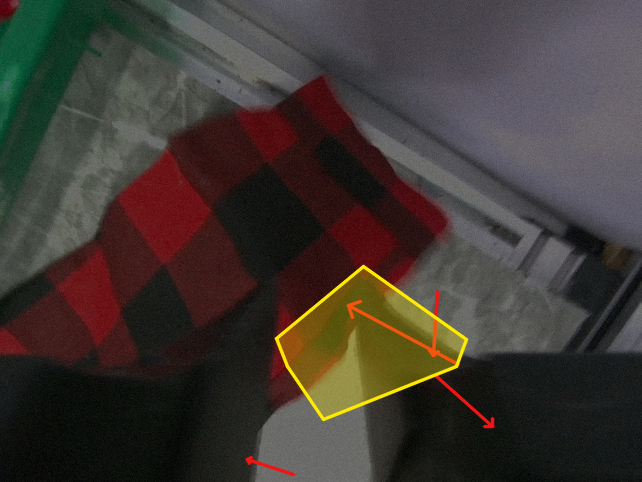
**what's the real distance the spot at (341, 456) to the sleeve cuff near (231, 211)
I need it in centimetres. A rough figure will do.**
19

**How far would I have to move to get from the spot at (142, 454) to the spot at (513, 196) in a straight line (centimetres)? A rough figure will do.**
27

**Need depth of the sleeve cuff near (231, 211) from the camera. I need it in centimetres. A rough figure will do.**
17

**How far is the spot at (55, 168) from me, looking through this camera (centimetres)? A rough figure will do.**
20

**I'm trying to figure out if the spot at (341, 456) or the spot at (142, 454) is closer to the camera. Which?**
spot at (142, 454)

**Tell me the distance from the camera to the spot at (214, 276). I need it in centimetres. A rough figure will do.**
18

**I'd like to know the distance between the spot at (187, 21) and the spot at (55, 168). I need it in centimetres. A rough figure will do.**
10

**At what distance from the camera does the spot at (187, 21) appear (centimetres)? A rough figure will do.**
20

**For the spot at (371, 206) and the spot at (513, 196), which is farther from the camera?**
spot at (513, 196)

